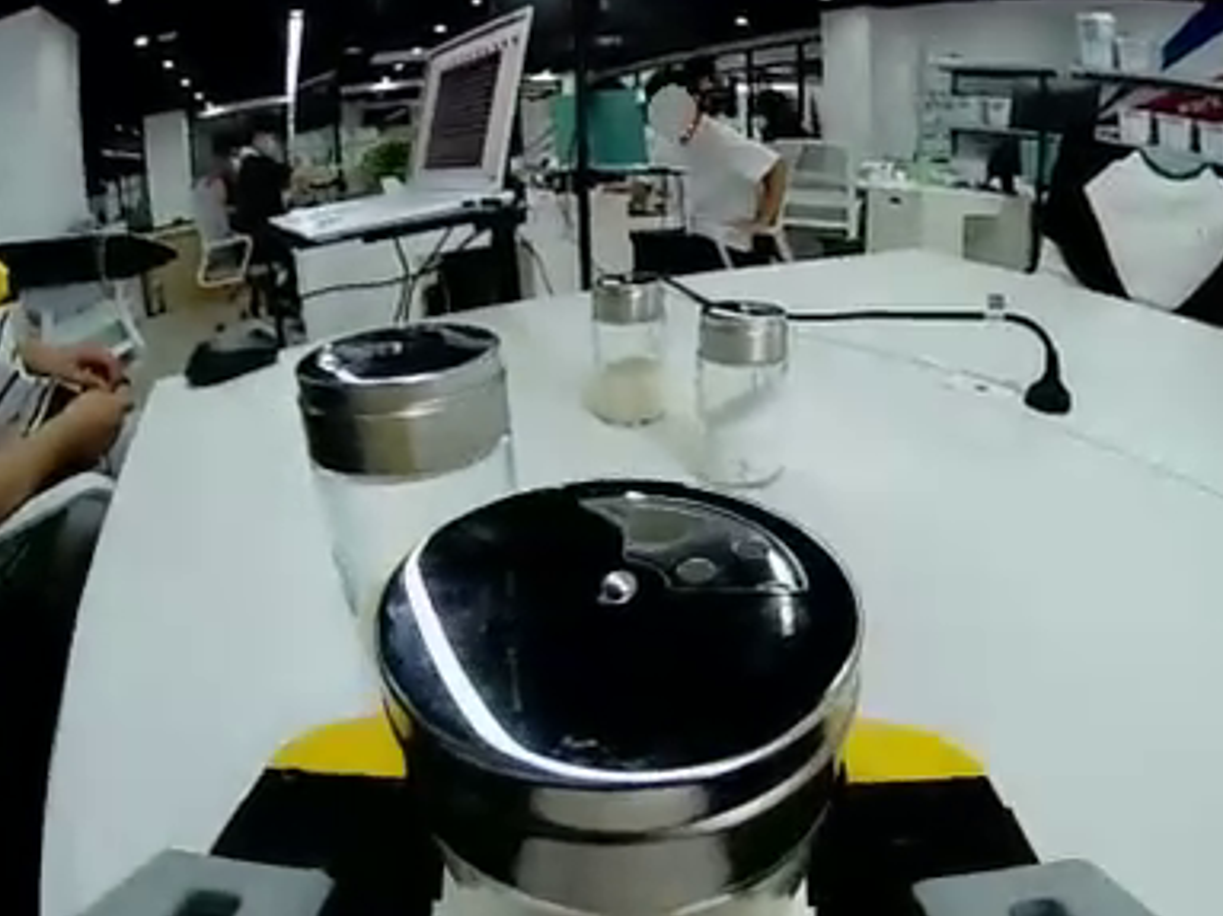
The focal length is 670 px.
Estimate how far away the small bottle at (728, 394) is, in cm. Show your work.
Real size ≈ 4.2 cm
Endpoints: (697, 394), (783, 394)
Apparent size = 783 − 697 = 86 px
Distance from the camera = focal length × real size / apparent size = 670 × 4.2 / 86 = 32.7 cm
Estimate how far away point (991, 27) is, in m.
4.40
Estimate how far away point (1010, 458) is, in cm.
35.6
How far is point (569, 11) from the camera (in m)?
1.82
